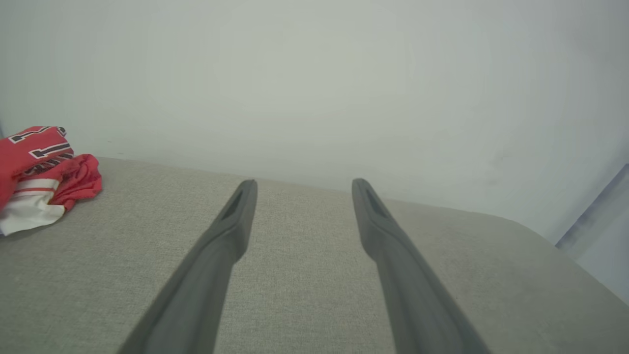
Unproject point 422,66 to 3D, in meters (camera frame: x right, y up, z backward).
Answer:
(0.268, 0.253, -0.581)

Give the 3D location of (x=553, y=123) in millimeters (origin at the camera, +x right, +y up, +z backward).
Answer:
(730, 138, -694)

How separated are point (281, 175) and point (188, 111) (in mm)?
281

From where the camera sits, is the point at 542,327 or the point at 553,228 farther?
the point at 553,228

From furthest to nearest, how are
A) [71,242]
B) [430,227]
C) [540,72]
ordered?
[540,72] → [430,227] → [71,242]

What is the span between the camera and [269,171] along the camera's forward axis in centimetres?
66.6

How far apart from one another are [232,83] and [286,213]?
1.151 ft

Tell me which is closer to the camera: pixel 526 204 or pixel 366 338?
pixel 366 338

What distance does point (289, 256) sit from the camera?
29.8 cm

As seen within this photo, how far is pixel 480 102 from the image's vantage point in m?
0.639

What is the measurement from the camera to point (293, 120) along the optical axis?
0.608m

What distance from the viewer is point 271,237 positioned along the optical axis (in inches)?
12.69

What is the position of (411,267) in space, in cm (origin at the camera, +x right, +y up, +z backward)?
(2.7, -2.7, -6.5)

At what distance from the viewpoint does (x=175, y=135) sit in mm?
597

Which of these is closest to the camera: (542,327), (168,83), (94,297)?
(94,297)

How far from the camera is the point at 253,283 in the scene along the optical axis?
0.833 feet

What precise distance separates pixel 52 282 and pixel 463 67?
0.815 metres

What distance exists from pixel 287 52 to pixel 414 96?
33.7 centimetres

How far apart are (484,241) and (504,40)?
500 mm

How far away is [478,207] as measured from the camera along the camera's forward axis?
0.807 m

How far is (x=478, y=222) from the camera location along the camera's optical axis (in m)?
0.518

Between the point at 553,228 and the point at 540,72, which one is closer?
the point at 540,72

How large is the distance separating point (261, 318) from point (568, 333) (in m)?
0.403
